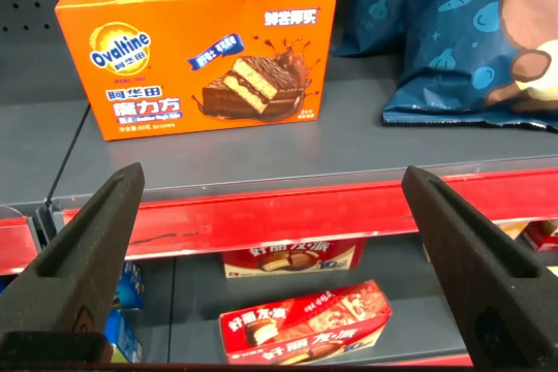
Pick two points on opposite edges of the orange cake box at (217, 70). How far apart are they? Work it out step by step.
Actual size ≈ 20.4 cm
Endpoints: (78, 70), (324, 70)
Apparent size = 324 − 78 = 246 px
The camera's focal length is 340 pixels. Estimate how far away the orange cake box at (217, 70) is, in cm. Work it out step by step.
Depth = focal length × actual size ÷ apparent size = 340 × 20.4 ÷ 246 = 28.2 cm
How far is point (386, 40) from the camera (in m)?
0.389
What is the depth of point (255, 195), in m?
0.262
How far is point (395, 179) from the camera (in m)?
0.278
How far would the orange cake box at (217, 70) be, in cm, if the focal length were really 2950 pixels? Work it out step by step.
Depth = focal length × actual size ÷ apparent size = 2950 × 20.4 ÷ 246 = 244.6 cm
